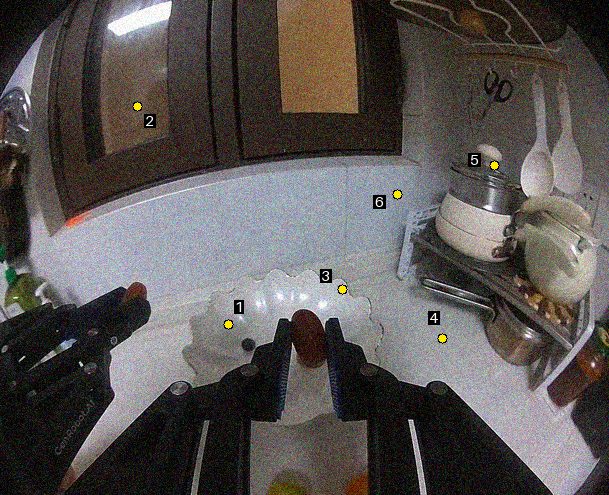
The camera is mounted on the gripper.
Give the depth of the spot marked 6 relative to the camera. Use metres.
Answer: 0.453 meters
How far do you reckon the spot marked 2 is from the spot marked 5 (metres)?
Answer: 0.638 meters
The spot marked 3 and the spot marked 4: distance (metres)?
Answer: 0.208 meters
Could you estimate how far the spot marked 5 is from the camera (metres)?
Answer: 0.284 meters
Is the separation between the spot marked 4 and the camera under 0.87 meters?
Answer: yep
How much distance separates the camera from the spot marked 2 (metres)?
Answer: 0.267 meters
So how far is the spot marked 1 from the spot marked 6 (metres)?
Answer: 0.416 meters
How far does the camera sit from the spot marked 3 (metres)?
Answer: 0.393 meters
